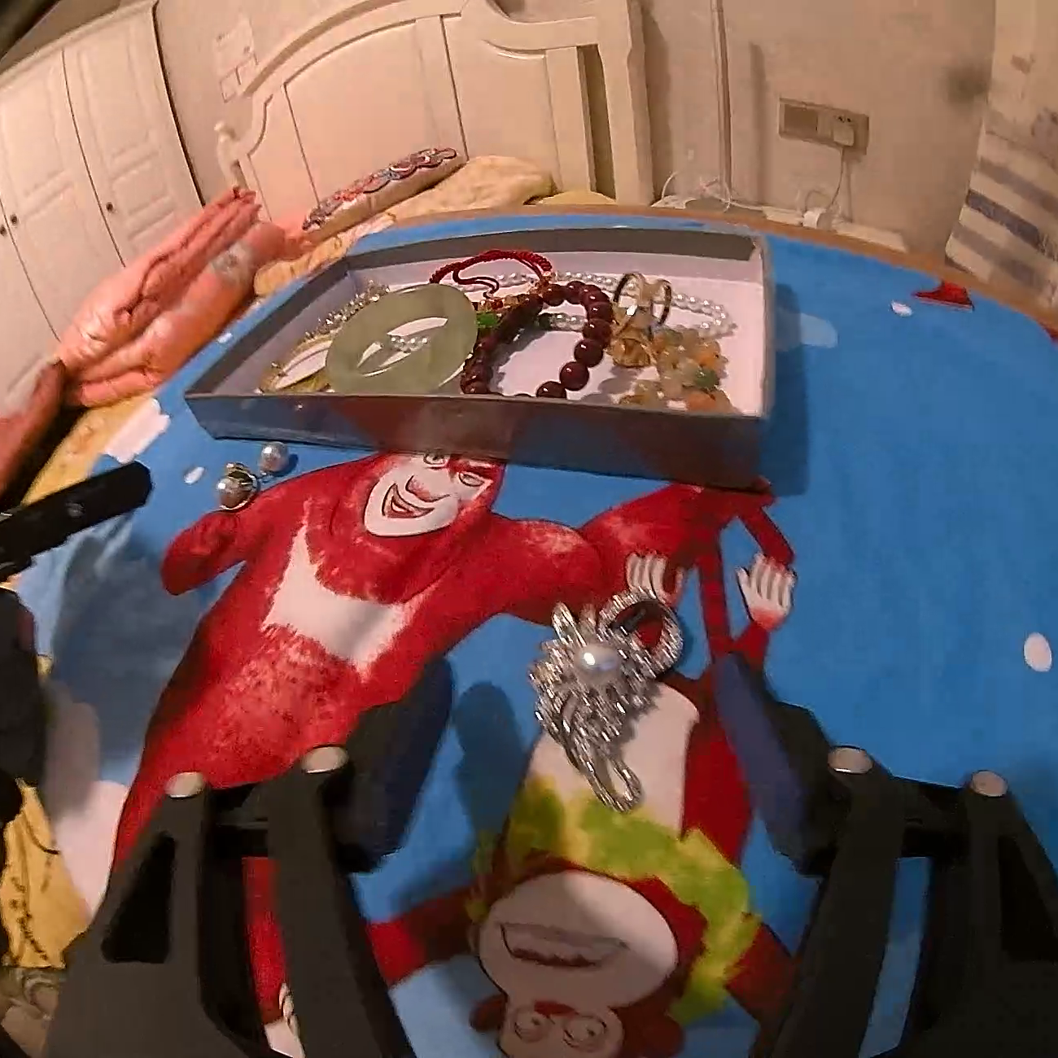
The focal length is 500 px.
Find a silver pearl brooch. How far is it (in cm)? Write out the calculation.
Location: (596, 677)
Endpoints: (529, 675), (651, 707)
Size in pixels = sqrt((651 - 529)^2 + (707 - 675)^2) = 126 px
Real size ≈ 3.2 cm
Distance from the camera = focal length * real size / size in pixels = 500 * 3.2 / 126 = 12.7 cm
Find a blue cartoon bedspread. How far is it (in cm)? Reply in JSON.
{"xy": [985, 567], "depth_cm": 12.9}
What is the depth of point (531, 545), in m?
0.157
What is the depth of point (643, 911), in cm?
9.0
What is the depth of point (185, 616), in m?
0.155
